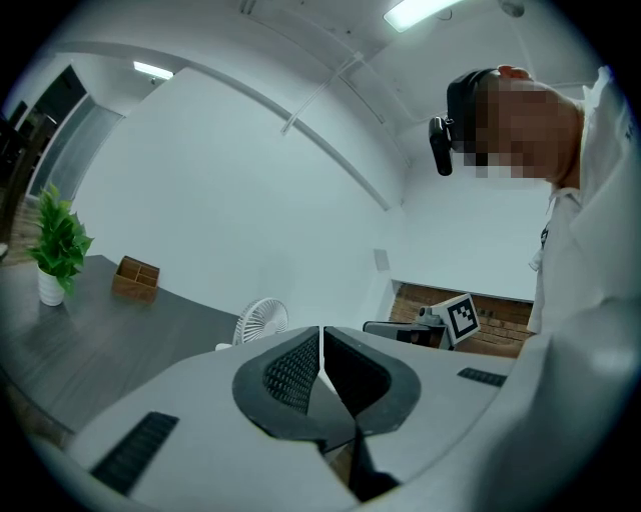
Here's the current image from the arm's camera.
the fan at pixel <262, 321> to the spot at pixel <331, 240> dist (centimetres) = 91.2
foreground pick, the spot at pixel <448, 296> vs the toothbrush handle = No toothbrush handle in view.
